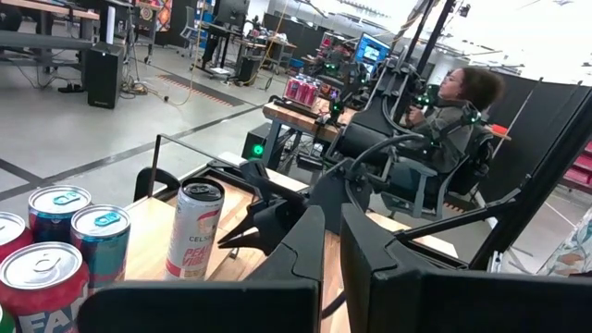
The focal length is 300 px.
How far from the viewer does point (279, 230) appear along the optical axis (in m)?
0.35

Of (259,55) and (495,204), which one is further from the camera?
(259,55)

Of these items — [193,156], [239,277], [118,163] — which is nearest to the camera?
[239,277]

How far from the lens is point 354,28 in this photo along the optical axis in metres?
4.92

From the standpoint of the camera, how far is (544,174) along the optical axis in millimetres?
623

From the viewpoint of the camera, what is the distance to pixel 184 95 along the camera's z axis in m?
4.52

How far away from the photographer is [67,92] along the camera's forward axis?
329.3cm

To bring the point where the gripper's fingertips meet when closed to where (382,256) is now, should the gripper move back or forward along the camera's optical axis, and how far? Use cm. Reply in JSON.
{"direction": "back", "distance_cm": 4.3}

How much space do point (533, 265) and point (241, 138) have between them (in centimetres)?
337.7

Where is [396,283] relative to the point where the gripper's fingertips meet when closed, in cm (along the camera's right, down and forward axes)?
(0.8, 0.2, -5.5)

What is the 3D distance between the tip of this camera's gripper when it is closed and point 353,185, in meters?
0.21

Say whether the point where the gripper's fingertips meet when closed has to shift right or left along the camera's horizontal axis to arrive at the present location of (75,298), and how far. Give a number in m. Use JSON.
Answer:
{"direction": "left", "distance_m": 0.205}

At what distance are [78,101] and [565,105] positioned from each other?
5.25 meters

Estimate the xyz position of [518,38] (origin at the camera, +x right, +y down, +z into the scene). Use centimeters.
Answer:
(315.5, -186.8, 423.6)

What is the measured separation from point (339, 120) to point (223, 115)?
2763mm

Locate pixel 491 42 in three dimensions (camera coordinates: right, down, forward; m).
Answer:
(2.882, -1.887, 4.408)

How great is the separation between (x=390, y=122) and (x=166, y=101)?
4176 millimetres

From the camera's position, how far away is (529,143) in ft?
11.16

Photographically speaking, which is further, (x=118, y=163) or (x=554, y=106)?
(x=554, y=106)

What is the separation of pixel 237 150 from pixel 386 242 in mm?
3293

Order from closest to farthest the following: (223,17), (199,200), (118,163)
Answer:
1. (199,200)
2. (118,163)
3. (223,17)

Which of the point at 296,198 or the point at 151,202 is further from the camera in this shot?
the point at 151,202

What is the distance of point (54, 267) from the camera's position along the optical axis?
0.825 feet

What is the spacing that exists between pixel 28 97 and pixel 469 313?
3.96 meters

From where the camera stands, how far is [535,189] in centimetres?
63.5

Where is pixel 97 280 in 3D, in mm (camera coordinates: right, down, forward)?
(-201, 112, 297)

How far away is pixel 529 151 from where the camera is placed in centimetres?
336.3
